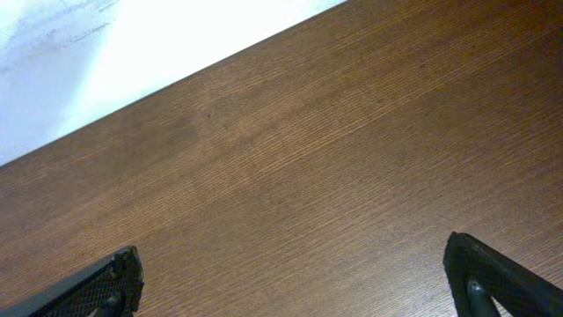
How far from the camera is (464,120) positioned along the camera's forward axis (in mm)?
310

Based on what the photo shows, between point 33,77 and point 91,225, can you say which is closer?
point 33,77

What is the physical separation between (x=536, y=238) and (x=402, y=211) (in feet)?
0.435

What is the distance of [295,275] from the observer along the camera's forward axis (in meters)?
0.292

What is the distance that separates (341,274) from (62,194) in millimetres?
322

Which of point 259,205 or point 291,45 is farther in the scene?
point 291,45

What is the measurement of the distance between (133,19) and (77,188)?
7.74 inches

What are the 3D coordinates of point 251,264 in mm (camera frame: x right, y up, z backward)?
(-29, -111, -296)

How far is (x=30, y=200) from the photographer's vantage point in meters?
0.322

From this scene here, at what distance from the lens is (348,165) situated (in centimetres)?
30.9

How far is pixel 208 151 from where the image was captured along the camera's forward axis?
321 millimetres

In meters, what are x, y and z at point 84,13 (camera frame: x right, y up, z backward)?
(-0.173, 0.128, -0.251)

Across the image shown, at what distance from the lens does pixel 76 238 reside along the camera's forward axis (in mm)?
311

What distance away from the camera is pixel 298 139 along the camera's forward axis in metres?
0.317

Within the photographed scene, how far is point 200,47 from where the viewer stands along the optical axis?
0.320 metres

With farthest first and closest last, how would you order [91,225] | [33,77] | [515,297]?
[91,225] → [33,77] → [515,297]

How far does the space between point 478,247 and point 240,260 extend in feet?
0.831

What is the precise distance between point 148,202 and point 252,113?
0.152m

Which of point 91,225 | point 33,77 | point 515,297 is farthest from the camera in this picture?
point 91,225

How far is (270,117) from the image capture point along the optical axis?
1.062ft

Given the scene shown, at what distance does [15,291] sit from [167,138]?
228 millimetres

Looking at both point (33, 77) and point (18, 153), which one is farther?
point (18, 153)

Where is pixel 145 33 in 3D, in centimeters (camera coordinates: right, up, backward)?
(-13.3, 12.4, -28.2)
